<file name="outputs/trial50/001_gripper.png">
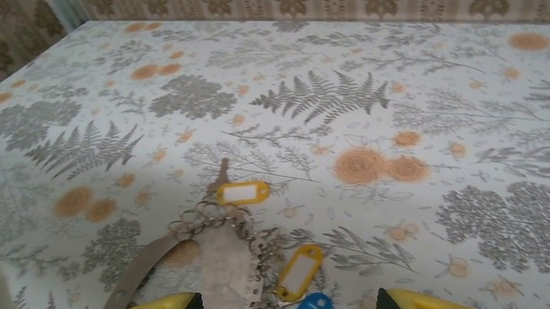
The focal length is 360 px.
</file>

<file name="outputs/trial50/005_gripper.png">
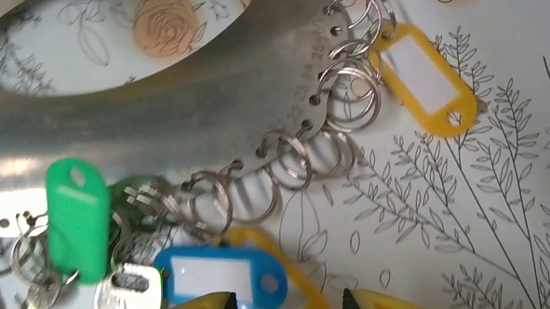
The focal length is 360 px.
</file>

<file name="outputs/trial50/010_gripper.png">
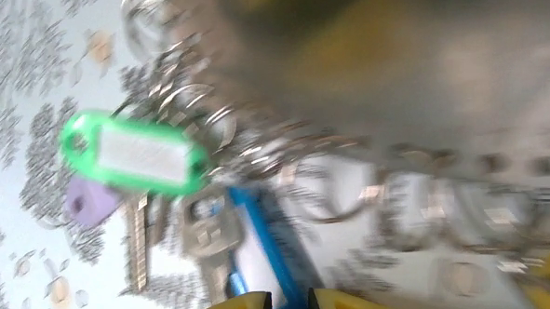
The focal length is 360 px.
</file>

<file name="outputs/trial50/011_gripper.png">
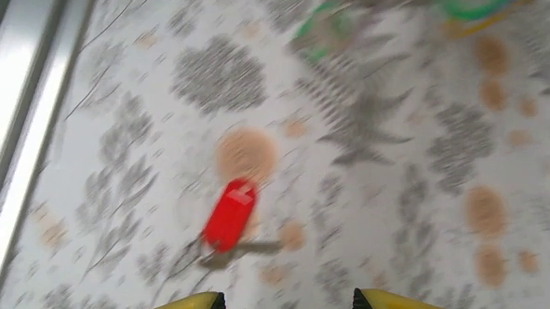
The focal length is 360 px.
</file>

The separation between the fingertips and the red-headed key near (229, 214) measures 135 mm.
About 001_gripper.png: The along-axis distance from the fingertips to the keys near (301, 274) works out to 142 mm.
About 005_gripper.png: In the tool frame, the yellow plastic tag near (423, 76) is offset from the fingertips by 51 mm to the right, 46 mm up and 68 mm forward.
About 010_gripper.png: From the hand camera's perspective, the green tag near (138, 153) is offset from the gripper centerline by 28 mm up.
